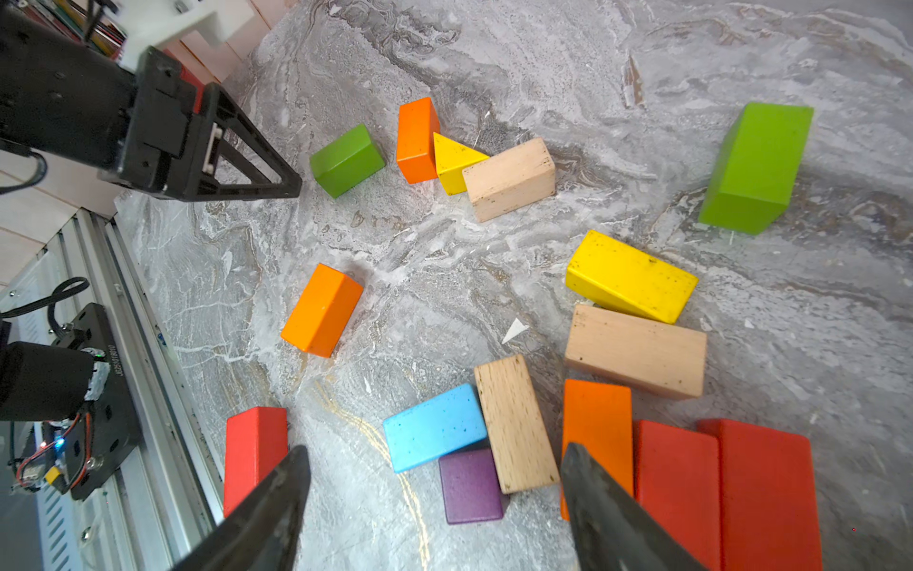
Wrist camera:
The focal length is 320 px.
> Gripper pointing at the blue brick at (x=434, y=427) with under 30 mm of offset from its axis? Reply YES or NO.
NO
> gripper axis vs the purple block at (x=470, y=487): inside 31 mm? Reply YES or NO.
NO
> For alignment with the tan brick at (x=516, y=426), would you move the gripper left or right?
Right
> 42 mm forward along the gripper axis — would that still leave it short of the blue brick at (x=434, y=427)? Reply YES or NO.
YES
